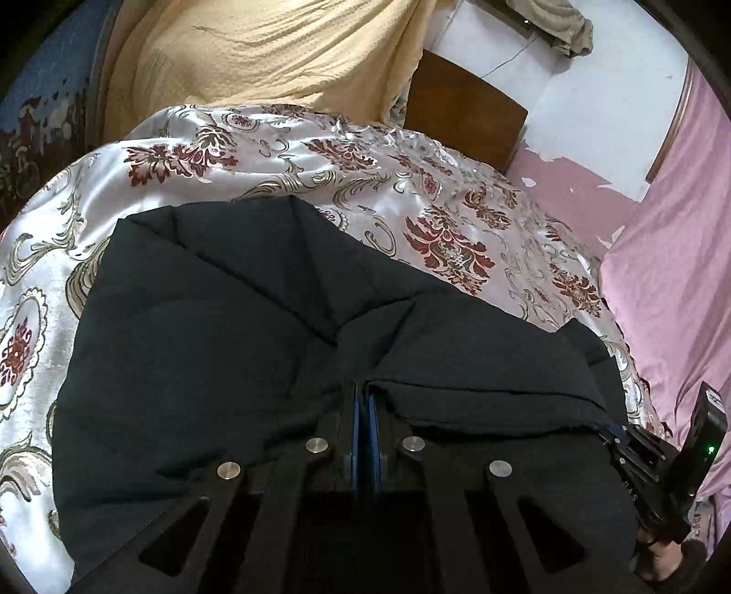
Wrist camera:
depth from camera for point [165, 218]
Round it.
0.14 meters
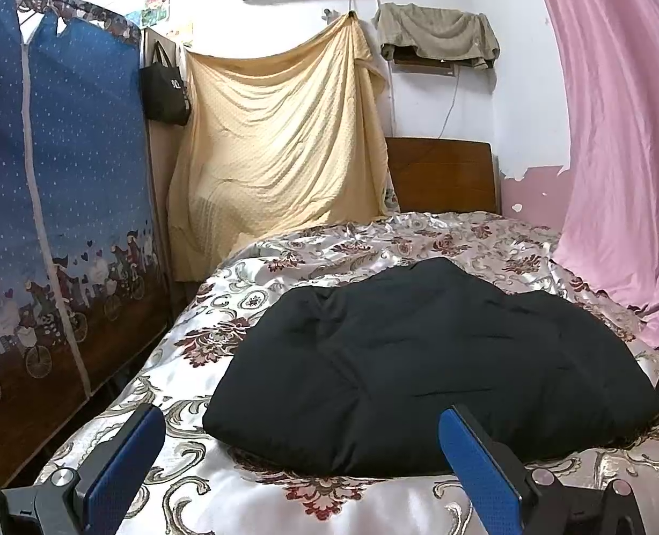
depth from camera for point [380, 418]
Round it.
0.25 meters
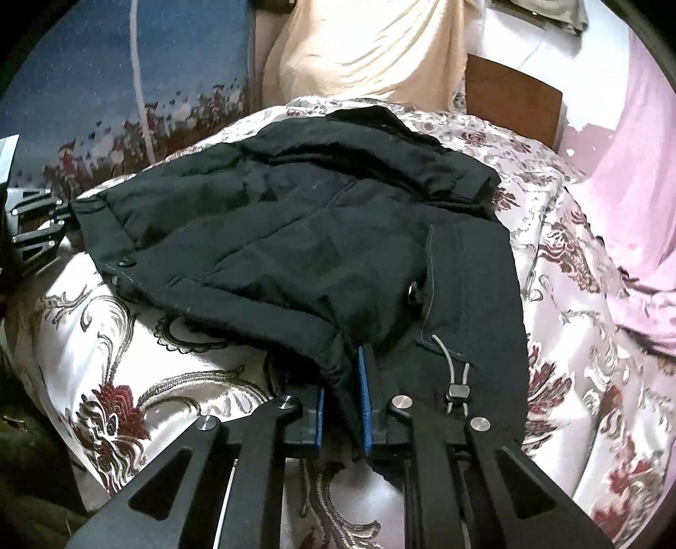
depth from camera for point [474, 128]
Round it.
1.06 meters
